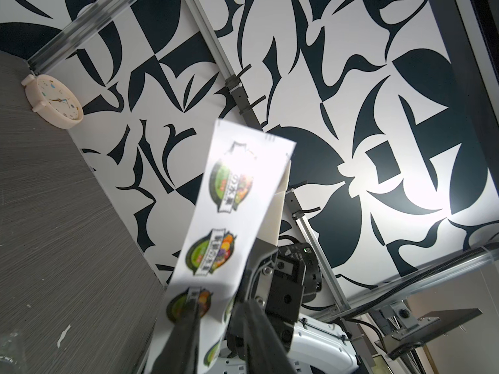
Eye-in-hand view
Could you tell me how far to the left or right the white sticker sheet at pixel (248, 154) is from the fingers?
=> The lateral offset of the white sticker sheet at pixel (248, 154) from the gripper fingertips is 0.4 inches right.
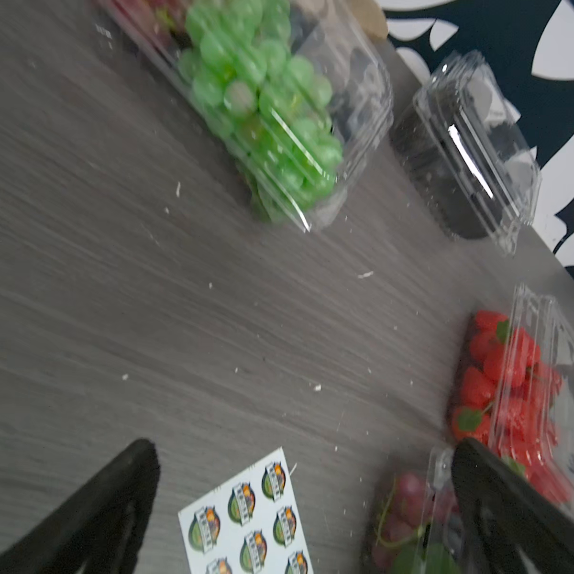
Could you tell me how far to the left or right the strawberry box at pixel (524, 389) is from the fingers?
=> The lateral offset of the strawberry box at pixel (524, 389) from the gripper fingertips is 9.2 inches right.
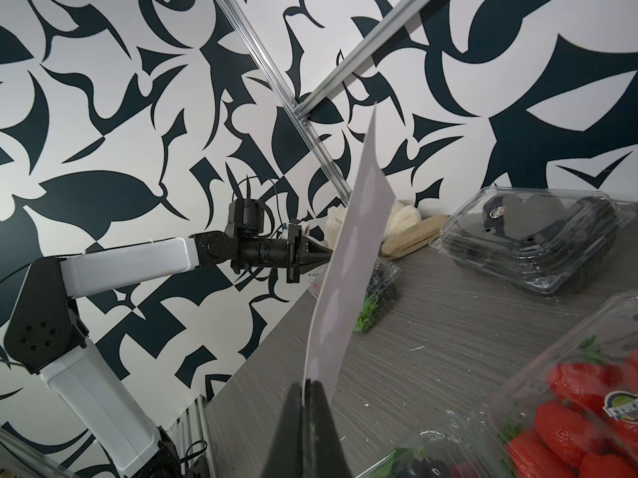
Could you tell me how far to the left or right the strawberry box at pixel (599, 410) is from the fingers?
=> The lateral offset of the strawberry box at pixel (599, 410) from the gripper fingertips is 9.4 inches right.
